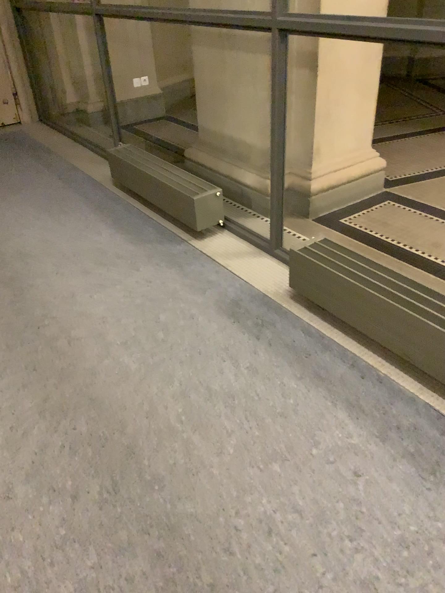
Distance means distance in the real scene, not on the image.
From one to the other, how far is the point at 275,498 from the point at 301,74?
2326 mm

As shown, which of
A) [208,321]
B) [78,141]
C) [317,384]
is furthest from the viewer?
[78,141]

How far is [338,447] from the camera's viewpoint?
163 centimetres

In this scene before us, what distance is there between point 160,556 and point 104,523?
203 millimetres

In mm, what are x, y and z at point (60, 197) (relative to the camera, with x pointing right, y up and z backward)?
(-1211, 700, -3689)

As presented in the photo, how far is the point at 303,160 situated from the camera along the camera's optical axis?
10.2 feet

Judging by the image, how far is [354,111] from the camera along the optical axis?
3.09 meters

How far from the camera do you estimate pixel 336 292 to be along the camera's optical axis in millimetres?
2039

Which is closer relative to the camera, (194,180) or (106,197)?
(194,180)

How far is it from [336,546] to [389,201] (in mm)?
2497

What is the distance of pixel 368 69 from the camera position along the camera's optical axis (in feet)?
9.88

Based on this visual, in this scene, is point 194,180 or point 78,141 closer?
point 194,180

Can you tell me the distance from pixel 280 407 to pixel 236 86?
220 cm

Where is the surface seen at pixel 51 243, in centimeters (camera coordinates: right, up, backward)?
(-106, 29, -305)

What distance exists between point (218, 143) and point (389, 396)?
7.61 ft

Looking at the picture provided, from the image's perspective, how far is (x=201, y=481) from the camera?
1.55 meters

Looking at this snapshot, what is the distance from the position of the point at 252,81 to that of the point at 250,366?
1895 mm

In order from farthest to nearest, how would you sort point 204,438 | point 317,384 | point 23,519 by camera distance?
point 317,384, point 204,438, point 23,519

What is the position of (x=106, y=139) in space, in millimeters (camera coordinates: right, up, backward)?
(-1120, 1474, -4789)

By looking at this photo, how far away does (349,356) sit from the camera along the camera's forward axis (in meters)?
2.01

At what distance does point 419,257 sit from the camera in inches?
103

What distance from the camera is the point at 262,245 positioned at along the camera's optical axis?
287 centimetres
